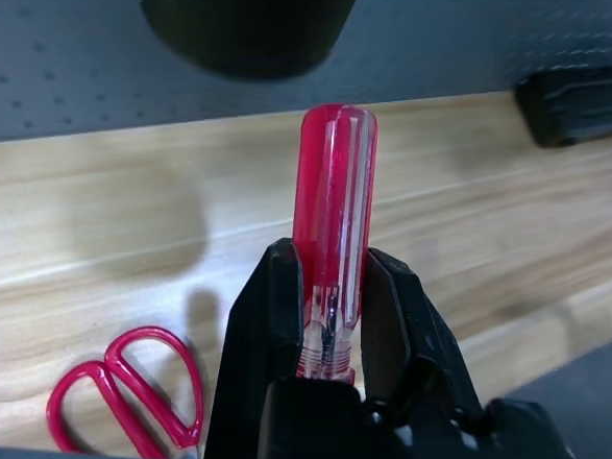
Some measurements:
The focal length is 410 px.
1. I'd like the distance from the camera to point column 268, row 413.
0.060 m
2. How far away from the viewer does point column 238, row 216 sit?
0.331 m
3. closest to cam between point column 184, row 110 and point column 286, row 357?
Point column 286, row 357
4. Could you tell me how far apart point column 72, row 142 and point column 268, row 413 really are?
0.331 m
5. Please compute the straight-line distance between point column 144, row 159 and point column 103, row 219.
0.058 m
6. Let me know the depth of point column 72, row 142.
0.322 m
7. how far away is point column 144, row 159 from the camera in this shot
0.330 m
